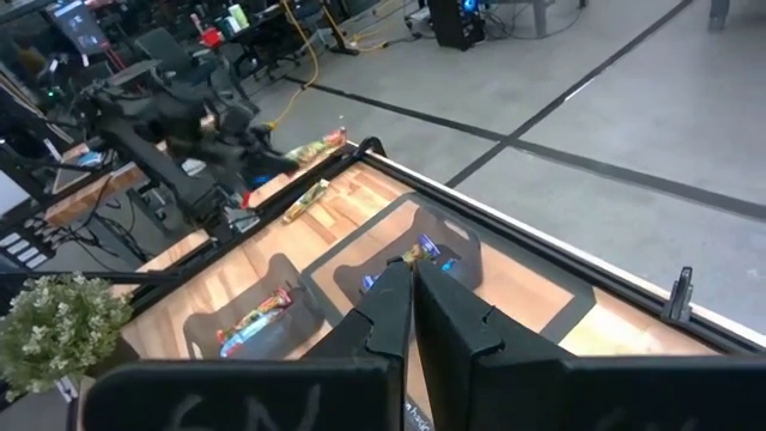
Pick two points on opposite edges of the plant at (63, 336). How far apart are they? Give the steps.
Physical size ≈ 16.5 cm
Opposite edges: (47, 277), (76, 379)
Apparent size = √((76 − 47)² + (379 − 277)²) = 106 px
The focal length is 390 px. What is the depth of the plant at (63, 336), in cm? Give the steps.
Depth = focal length × physical size ÷ apparent size = 390 × 16.5 ÷ 106 = 60.7 cm
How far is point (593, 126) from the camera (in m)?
2.149
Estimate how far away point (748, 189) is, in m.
1.521
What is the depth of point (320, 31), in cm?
526.9
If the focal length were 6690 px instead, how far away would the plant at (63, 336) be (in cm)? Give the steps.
Depth = focal length × physical size ÷ apparent size = 6690 × 16.5 ÷ 106 = 1041.4 cm
